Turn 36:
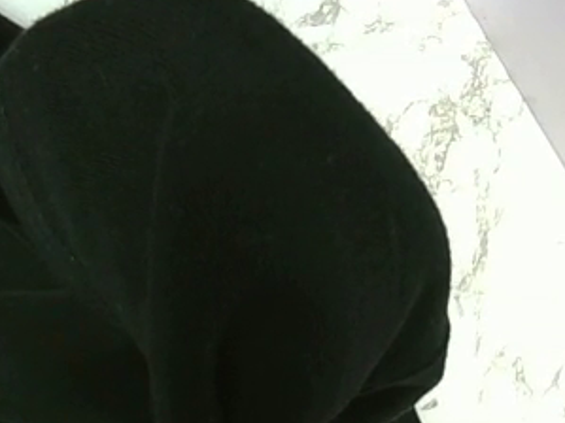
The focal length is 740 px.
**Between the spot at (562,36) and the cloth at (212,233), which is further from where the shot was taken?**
That would be the spot at (562,36).

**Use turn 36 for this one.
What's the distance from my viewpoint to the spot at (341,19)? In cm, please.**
Approximately 43.8 cm.

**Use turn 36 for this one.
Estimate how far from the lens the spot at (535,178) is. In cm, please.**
Roughly 49.2 cm.

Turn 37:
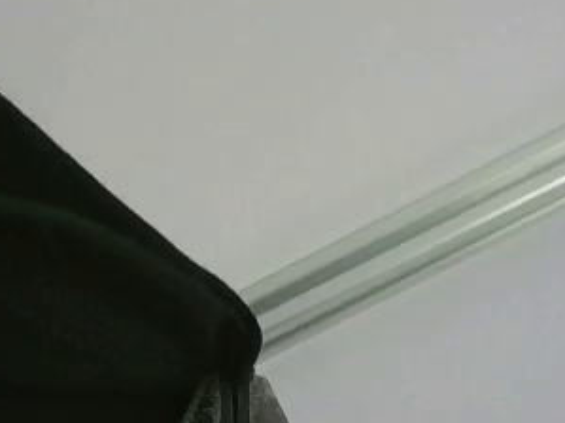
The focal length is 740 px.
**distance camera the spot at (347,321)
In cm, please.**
Roughly 40.0 cm from the viewpoint.

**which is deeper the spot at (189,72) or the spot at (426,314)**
That would be the spot at (426,314).

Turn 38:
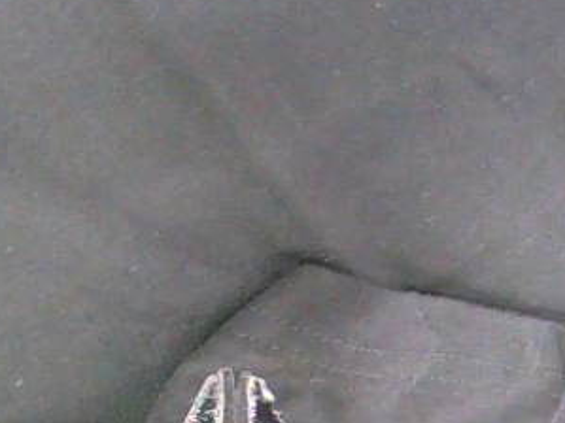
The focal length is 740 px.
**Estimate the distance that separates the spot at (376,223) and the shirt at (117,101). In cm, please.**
Just about 7.2 cm.

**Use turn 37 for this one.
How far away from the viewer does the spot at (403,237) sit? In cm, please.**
Maybe 39.6 cm.

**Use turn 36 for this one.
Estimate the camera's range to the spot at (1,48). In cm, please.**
Estimated at 33.6 cm.

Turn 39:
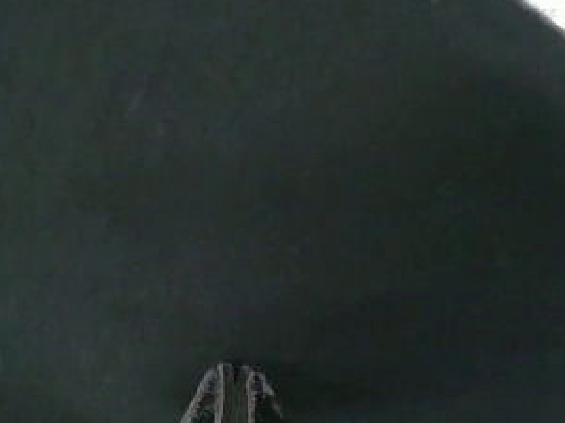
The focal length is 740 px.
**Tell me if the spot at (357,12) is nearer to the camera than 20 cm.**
yep

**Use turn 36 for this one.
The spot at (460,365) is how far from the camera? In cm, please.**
About 46.0 cm.

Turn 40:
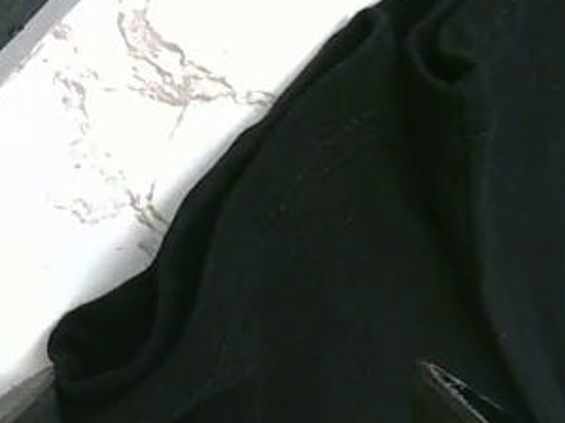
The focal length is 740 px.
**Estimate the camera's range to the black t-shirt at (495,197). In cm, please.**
That's 20.8 cm.

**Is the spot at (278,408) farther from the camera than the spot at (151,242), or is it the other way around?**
The spot at (278,408) is farther.

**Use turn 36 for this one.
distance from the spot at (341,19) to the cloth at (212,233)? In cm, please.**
Close to 34.9 cm.

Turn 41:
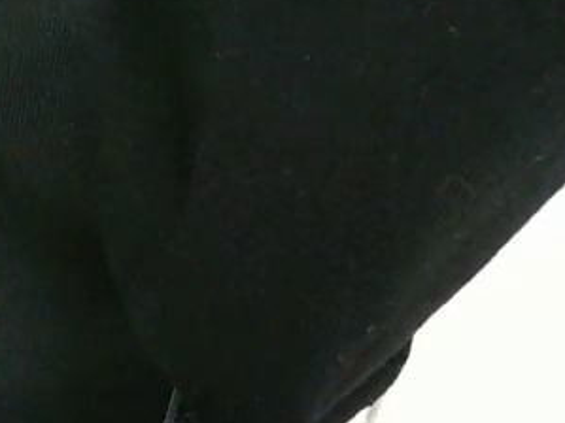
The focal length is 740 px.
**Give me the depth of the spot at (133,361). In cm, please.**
Close to 14.2 cm.

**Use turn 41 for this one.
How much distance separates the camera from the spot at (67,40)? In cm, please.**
About 12.3 cm from the camera.

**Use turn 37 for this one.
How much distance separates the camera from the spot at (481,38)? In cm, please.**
Approximately 36.7 cm.

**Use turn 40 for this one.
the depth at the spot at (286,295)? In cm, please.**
Close to 17.1 cm.

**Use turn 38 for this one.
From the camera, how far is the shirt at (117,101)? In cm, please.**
The depth is 15.4 cm.

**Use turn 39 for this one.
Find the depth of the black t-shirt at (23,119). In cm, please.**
It's 13.7 cm away.

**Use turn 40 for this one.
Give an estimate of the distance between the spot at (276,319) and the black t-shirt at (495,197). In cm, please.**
That's roughly 7.6 cm.

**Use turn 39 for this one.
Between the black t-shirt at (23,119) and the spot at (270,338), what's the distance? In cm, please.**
Around 6.3 cm, point to point.

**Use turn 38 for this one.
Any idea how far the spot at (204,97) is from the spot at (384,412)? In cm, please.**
10.6 cm or so.

